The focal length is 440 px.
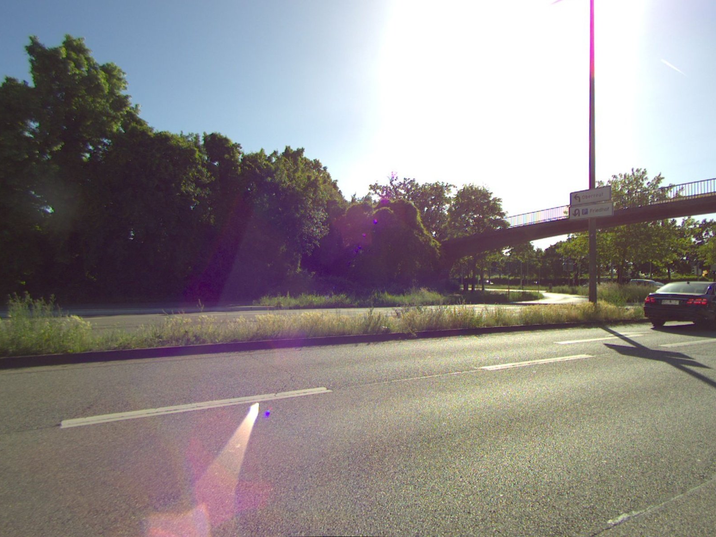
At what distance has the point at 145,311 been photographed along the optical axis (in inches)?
855

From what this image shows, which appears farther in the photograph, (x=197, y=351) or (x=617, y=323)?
(x=617, y=323)

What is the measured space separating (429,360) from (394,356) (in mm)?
699

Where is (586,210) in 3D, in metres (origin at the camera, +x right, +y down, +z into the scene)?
(8.22, -2.02, 16.24)

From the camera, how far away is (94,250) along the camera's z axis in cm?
2275

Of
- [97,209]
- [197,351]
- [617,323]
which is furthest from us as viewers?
[97,209]

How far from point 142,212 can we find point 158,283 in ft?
14.4

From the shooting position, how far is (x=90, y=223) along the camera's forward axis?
2216 cm

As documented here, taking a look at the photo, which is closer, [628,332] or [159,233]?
[628,332]

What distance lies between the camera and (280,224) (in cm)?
2981

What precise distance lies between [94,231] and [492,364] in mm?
21696

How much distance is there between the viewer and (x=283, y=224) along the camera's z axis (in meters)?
29.9

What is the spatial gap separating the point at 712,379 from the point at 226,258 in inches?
967

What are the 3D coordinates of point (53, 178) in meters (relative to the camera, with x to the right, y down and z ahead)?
(-15.68, -4.46, 22.18)

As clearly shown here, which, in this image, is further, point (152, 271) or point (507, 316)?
point (152, 271)

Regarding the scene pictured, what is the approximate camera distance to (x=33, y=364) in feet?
22.7

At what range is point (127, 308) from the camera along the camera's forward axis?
23.2m

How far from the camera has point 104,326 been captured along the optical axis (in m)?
14.0

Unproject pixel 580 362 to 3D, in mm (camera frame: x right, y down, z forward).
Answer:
(4121, 1671, 8324)

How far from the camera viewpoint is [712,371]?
756cm

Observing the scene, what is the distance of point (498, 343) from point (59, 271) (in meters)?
21.5

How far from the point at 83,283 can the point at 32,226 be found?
408cm

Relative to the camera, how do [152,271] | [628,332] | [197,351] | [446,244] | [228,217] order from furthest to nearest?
[446,244] → [228,217] → [152,271] → [628,332] → [197,351]
